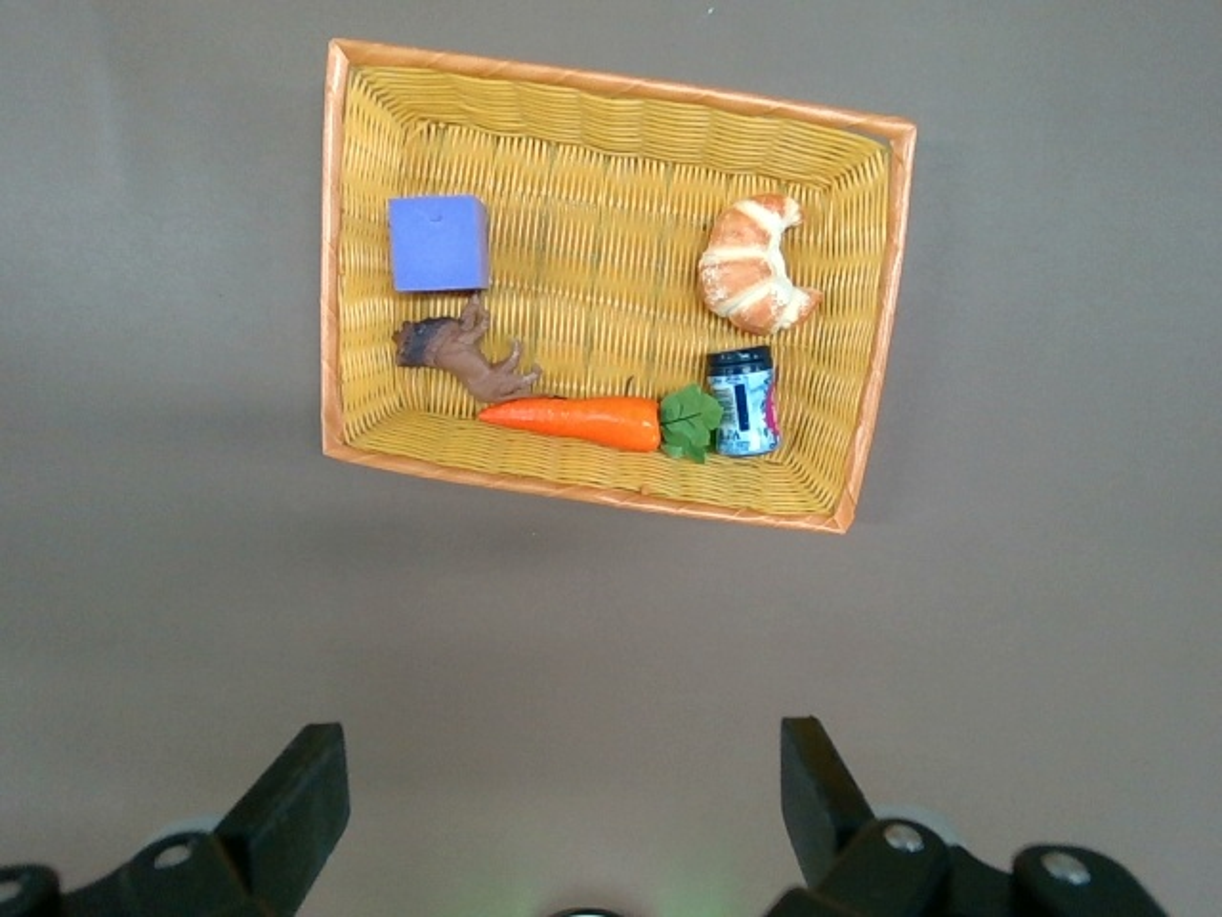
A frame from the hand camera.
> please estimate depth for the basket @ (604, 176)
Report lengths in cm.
about 54.8 centimetres
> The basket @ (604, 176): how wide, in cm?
about 38.9 centimetres
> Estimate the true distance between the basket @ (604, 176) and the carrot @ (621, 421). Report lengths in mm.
about 182 millimetres
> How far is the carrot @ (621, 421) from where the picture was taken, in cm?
about 54.9 centimetres
